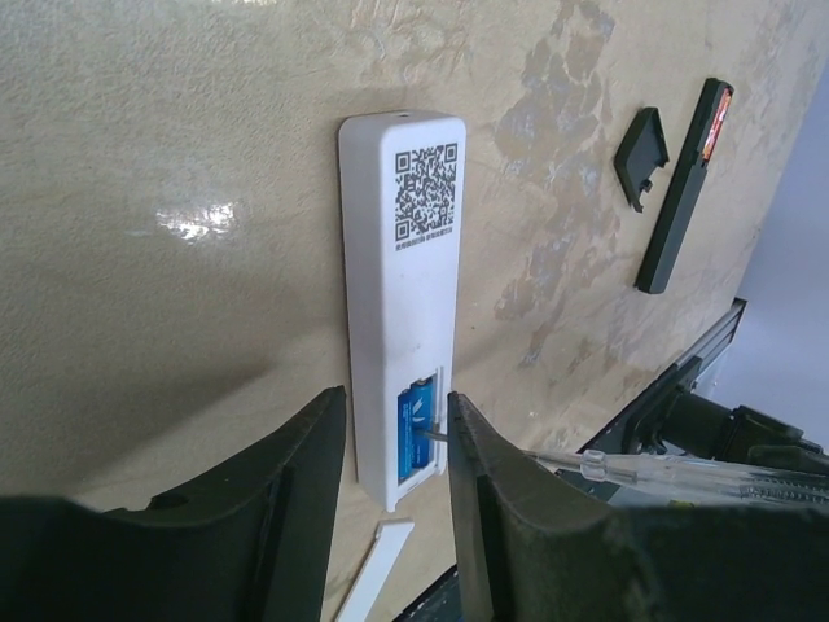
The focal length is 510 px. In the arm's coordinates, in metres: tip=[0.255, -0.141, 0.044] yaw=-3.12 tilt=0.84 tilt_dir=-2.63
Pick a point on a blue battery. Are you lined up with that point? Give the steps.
Blue battery: pixel (421, 394)
Where the gripper would land if lowered straight down: (322, 351)
Error right in the picture ~ 0.030 m
Error up in the picture ~ -0.024 m
Picture right, in the arm's axes = (cos(yaw), sin(yaw)) = (cos(-3.12), sin(-3.12)) = (-1.000, -0.022)
Picture up, in the arm's axes = (-sin(yaw), cos(yaw)) = (0.022, -1.000)
Move = error right * picture right + error up * picture up = 0.030 * (-1.000, -0.022) + (-0.024) * (0.022, -1.000) = (-0.031, 0.023) m
Goal = tip + move = (0.255, -0.141) + (-0.031, 0.023) = (0.224, -0.118) m
Length of the move = sqrt((-0.031)**2 + 0.023**2) = 0.039 m
Lined up (within 0.02 m)? 0.039 >= 0.02, so no
